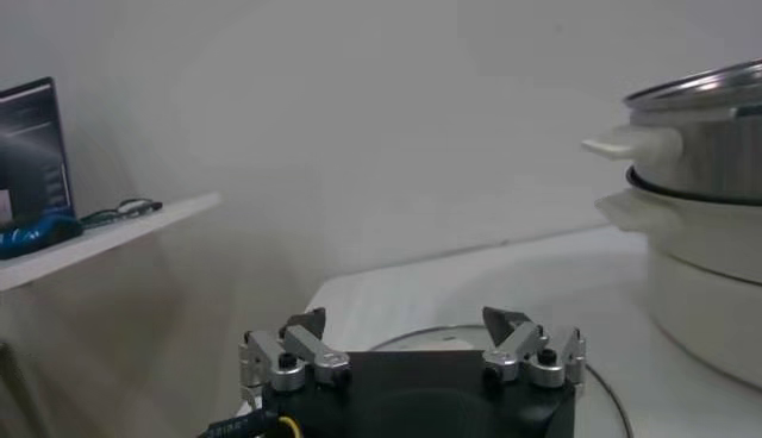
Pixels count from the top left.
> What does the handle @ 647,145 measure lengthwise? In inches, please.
3.1 inches
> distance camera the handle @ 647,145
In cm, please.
28.5 centimetres
